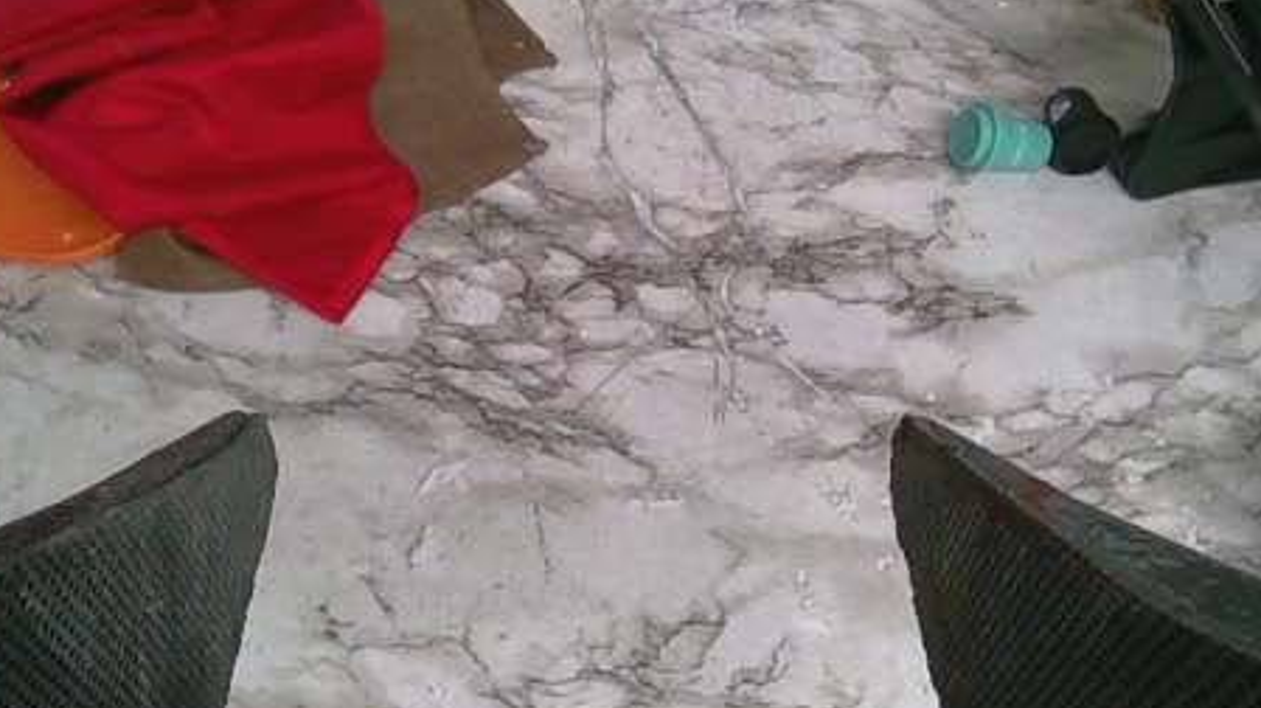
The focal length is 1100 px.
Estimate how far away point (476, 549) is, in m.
0.410
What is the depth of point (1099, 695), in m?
0.088
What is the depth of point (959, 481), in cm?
12.2
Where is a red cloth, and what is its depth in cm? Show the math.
Position in the image: (186, 18)
Edges: (11, 67), (378, 14)
Size in pixels = sqrt((378 - 11)**2 + (67 - 14)**2) = 371 px
Physical size ~ 16.4 cm
Depth = focal length * physical size / size in pixels = 1100 * 16.4 / 371 = 48.6 cm
